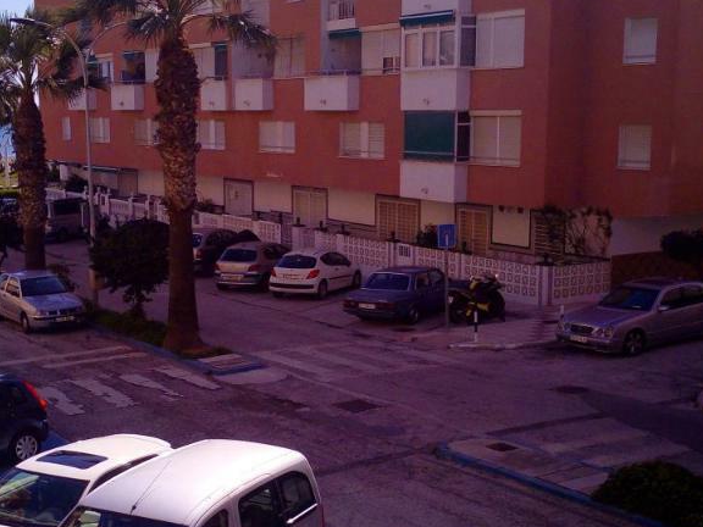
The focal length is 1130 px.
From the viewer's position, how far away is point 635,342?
24550 mm

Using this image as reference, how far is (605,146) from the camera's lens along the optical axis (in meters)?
30.1

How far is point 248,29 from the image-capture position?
984 inches

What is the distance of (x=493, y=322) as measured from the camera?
28.0 meters

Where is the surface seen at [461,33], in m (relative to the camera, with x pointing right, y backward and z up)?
(2.96, -31.49, 6.22)

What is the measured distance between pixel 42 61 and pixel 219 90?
9.29m

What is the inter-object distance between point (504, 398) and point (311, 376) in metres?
3.93

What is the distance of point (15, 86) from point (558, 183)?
1620 centimetres

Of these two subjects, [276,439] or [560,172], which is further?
[560,172]

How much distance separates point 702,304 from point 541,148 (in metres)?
6.33

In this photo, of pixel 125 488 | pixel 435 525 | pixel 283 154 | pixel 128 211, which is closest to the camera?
pixel 125 488

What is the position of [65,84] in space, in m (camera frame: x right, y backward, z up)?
(-8.50, -33.36, 5.30)

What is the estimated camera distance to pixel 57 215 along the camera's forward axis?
46597mm

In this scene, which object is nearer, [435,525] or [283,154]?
[435,525]

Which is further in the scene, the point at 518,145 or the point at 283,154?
the point at 283,154

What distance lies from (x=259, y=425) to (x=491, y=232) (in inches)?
631

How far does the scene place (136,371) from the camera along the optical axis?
22.7 m

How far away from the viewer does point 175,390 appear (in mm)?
21016

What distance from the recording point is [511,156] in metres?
30.9

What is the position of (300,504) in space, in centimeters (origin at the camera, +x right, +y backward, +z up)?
(-50, -1102, -237)

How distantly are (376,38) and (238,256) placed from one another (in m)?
8.03

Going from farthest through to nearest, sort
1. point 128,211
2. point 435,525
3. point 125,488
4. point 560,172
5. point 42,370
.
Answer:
point 128,211 > point 560,172 > point 42,370 > point 435,525 > point 125,488

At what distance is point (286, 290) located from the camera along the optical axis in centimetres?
3193
